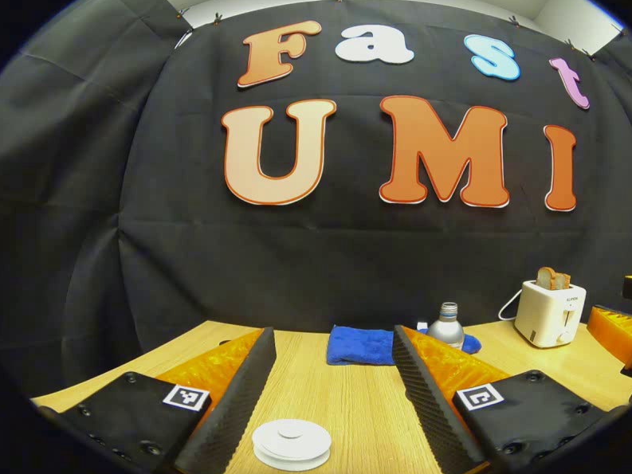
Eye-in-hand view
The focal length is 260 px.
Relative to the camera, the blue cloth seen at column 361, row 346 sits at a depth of 0.503 m.
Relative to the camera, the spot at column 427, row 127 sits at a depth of 0.542 m.
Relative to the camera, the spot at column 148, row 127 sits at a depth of 0.641 m.
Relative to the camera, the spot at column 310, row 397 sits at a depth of 0.352 m.
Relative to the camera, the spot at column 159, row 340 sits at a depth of 0.644 m.
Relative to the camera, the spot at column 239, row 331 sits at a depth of 0.633 m.
